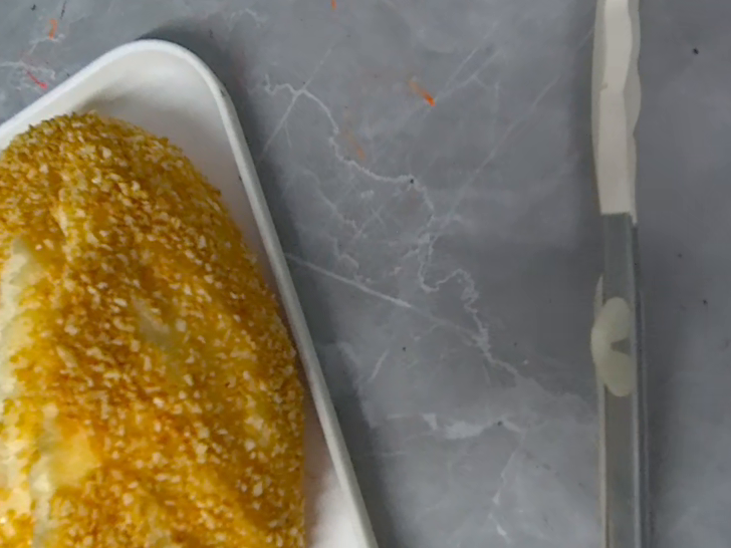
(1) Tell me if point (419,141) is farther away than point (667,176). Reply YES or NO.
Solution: YES.
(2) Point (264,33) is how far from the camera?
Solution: Approx. 8.9 inches.
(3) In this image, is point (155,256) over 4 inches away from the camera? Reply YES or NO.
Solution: YES.
